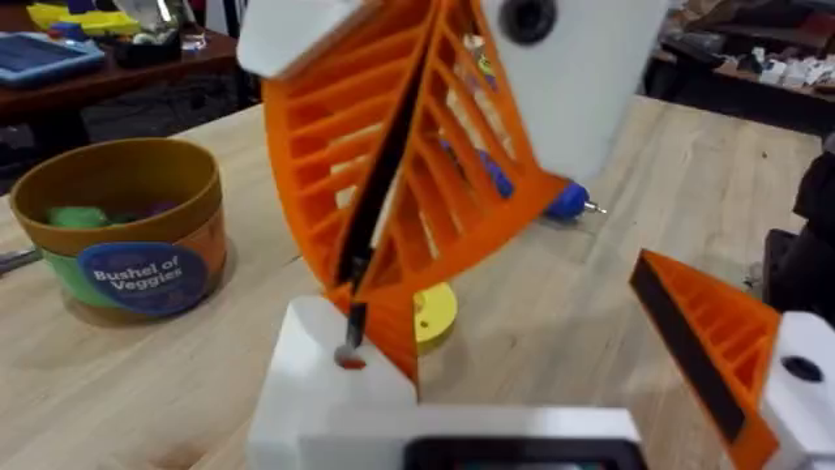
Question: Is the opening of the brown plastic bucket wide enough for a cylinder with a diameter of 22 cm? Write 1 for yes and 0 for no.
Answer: 0

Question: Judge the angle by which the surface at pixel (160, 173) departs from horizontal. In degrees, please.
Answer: 83°.

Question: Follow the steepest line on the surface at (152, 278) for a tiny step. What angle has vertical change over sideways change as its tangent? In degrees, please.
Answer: 82°.

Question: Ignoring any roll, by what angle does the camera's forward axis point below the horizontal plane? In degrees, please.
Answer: 35°.

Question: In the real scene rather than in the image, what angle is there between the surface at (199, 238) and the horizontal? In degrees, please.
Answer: 84°.

